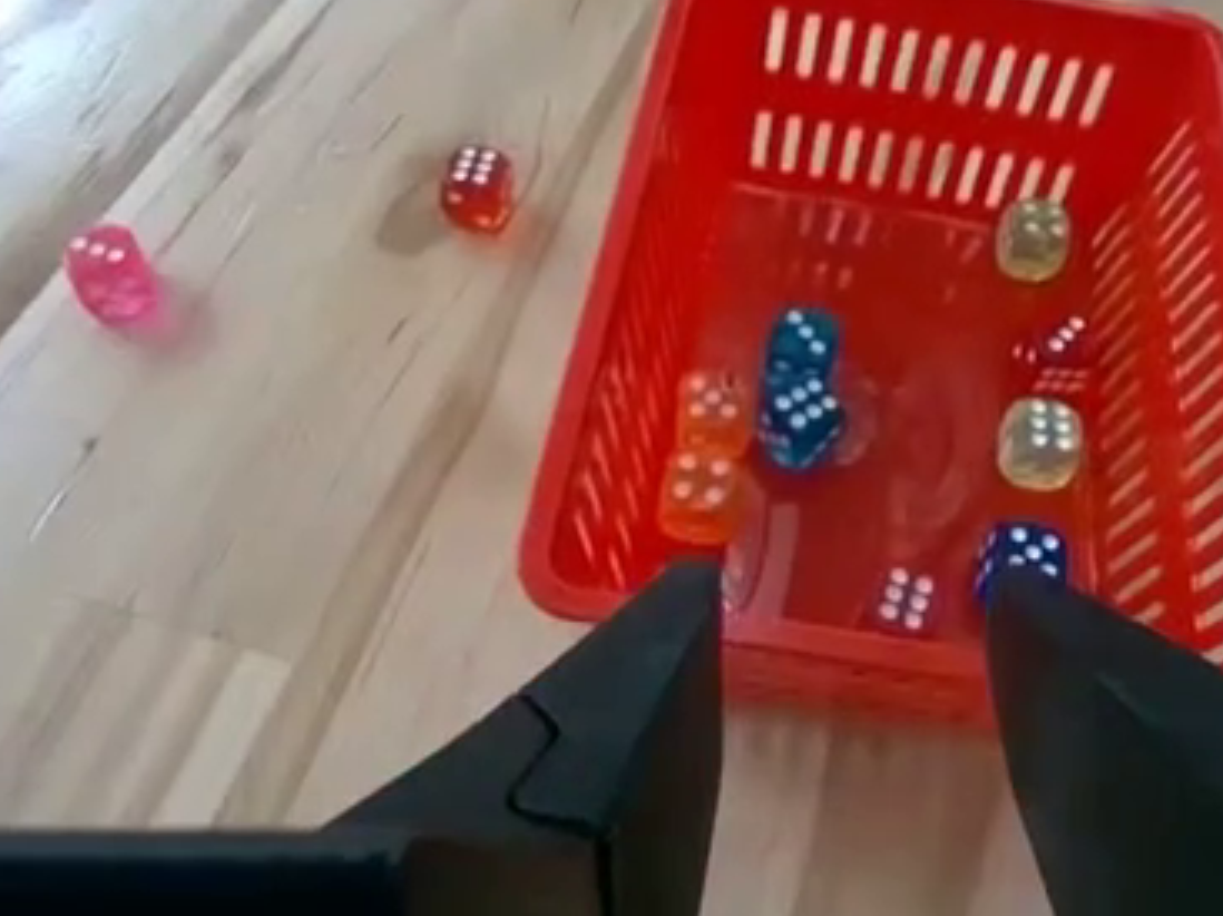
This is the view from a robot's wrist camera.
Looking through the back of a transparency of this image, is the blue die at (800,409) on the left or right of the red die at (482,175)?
left
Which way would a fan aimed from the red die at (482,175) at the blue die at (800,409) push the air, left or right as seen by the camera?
right
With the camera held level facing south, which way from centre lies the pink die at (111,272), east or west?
east
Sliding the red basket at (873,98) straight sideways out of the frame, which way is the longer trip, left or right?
left
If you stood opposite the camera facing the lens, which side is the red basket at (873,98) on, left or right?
left
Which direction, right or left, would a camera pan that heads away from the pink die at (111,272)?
right
